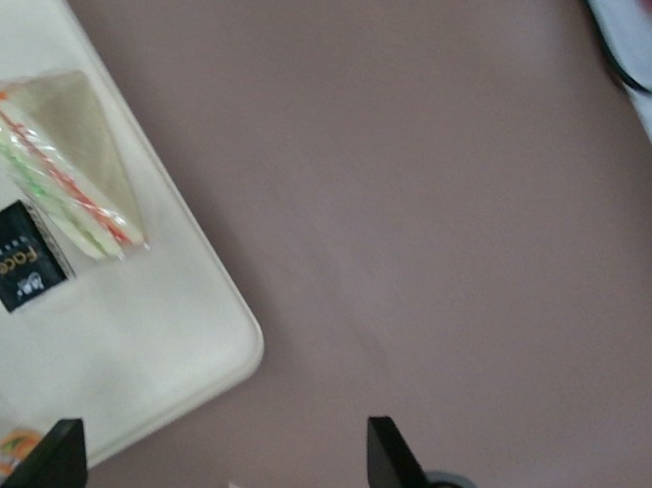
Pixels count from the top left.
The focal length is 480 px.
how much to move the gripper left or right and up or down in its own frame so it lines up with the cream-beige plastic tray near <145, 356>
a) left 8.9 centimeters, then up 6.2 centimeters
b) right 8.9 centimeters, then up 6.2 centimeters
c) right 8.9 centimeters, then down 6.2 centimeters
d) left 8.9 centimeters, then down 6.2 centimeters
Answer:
d
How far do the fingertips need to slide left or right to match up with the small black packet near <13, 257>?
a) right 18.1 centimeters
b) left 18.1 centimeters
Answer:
b
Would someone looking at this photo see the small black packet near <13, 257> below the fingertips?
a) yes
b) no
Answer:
b
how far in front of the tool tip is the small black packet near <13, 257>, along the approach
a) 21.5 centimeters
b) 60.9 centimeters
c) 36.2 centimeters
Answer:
a
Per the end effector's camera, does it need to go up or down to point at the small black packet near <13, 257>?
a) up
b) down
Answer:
a
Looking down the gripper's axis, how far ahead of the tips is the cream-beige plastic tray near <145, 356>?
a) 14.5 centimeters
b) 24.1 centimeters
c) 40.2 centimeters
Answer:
b
